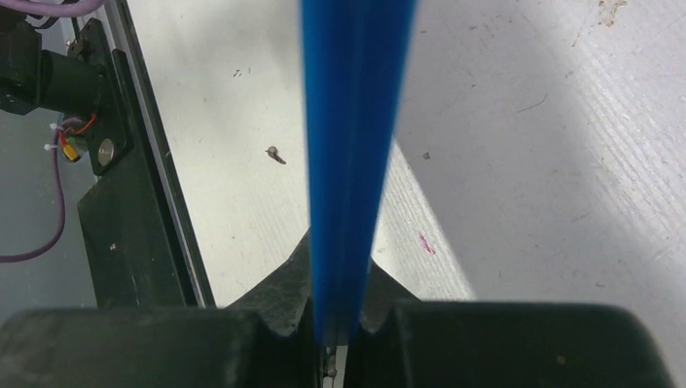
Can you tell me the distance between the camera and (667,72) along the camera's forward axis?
0.213 metres

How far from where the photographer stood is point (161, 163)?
430 mm

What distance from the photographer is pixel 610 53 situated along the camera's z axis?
0.745 feet

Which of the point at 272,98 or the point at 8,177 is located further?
the point at 8,177

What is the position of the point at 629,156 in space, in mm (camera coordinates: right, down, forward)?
(149, -20, 219)

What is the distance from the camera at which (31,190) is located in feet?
1.897

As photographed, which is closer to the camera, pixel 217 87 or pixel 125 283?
pixel 217 87

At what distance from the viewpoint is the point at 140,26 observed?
0.467 metres

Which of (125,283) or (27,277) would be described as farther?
(27,277)

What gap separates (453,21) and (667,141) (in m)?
0.141

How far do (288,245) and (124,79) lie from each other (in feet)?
0.977

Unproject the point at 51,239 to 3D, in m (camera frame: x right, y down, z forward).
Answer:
(-0.376, 0.059, 0.537)

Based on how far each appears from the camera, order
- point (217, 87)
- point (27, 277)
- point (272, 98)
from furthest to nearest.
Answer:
point (27, 277) > point (217, 87) > point (272, 98)

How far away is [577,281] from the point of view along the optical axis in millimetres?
226

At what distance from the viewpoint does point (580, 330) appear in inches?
1.32

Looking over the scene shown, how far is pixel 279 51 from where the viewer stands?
35.3 centimetres

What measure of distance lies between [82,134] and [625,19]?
53.7cm

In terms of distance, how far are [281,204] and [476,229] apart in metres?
0.154

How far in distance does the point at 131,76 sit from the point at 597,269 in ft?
1.585

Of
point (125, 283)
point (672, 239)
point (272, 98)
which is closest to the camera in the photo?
point (672, 239)

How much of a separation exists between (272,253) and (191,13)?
0.264 m

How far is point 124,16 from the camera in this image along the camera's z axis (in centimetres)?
48.9

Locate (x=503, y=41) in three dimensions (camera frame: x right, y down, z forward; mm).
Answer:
(99, -94, 257)
